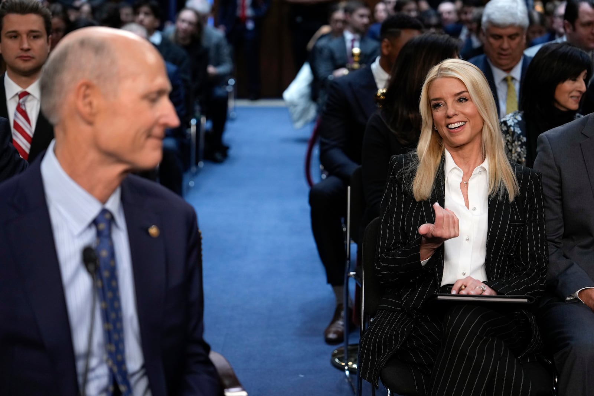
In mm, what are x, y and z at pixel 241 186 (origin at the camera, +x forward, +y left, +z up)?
(6855, 520, 109)

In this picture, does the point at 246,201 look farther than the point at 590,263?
Yes

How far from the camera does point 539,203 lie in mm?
2367

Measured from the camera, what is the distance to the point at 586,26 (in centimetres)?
434

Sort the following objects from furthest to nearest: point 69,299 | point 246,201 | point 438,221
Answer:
point 246,201 → point 438,221 → point 69,299

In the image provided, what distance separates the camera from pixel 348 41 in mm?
8227

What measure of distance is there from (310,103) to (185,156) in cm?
202

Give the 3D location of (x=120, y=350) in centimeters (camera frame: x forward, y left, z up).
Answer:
(151, 37, -32)

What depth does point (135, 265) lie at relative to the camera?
5.05ft

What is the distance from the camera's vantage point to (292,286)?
444cm

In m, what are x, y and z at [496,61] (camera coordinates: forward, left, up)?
(4.11, -1.13, 0.77)

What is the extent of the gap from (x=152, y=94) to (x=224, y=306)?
8.89 feet

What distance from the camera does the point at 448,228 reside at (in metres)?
2.10

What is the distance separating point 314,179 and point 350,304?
3.44 metres

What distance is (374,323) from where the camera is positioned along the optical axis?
235 centimetres

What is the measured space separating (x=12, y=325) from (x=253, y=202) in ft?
16.1

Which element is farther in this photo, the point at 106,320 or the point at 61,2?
the point at 61,2

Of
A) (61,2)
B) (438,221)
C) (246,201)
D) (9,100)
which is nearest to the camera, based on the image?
(438,221)

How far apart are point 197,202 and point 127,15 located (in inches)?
134

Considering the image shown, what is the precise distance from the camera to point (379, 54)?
4.95 metres

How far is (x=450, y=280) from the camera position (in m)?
2.35

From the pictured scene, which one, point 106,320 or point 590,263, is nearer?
point 106,320

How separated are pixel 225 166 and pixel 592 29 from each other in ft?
14.1
